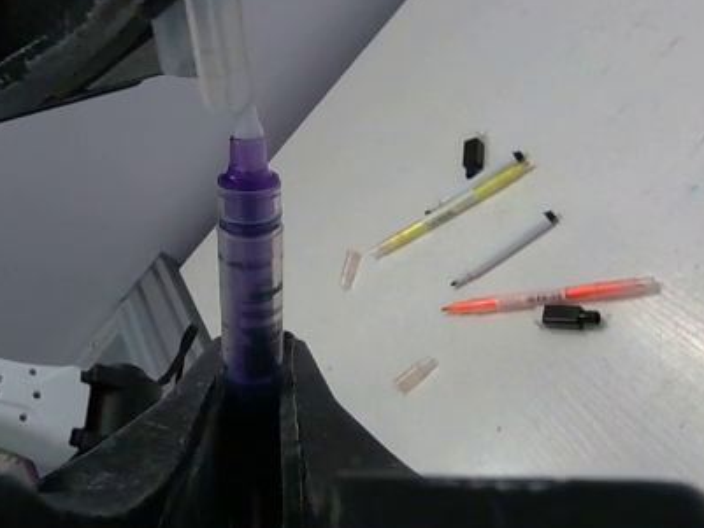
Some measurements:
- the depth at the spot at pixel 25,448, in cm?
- 45.9 centimetres
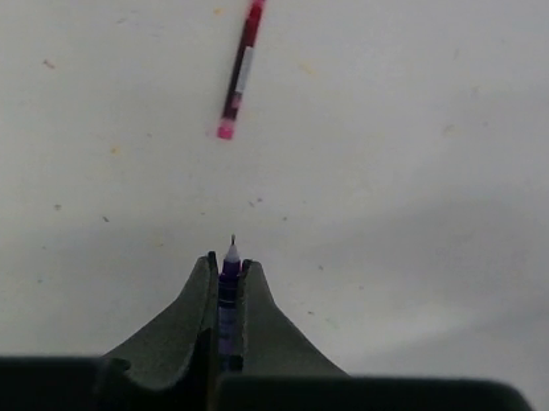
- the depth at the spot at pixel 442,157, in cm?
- 42.3 centimetres
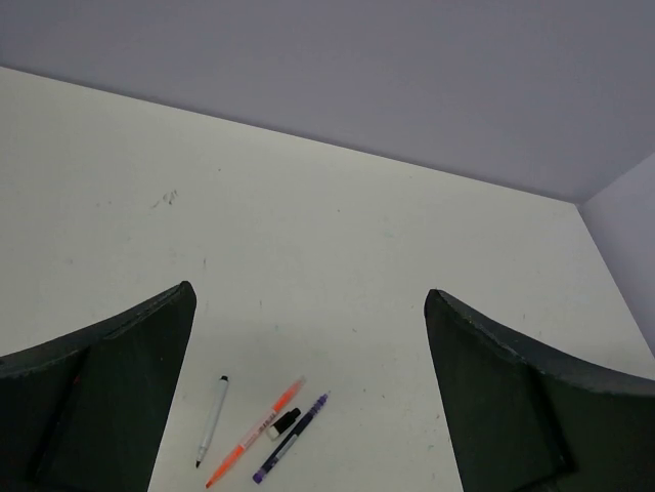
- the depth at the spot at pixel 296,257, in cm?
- 55.2 centimetres
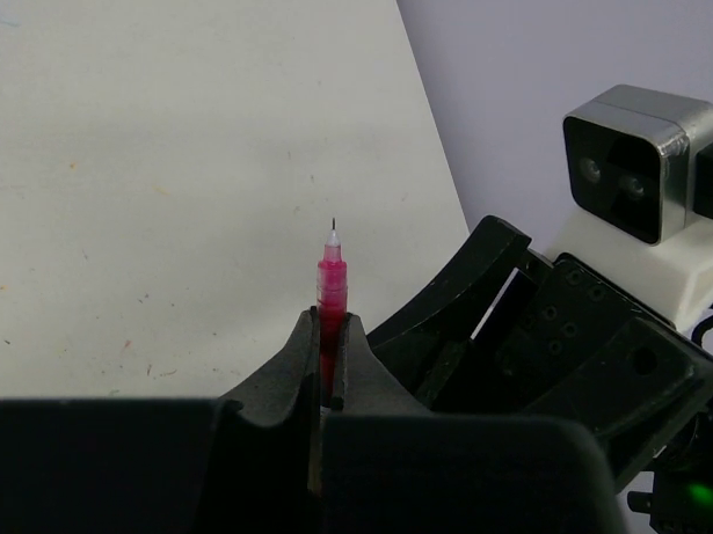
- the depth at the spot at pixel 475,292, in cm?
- 17.1 centimetres
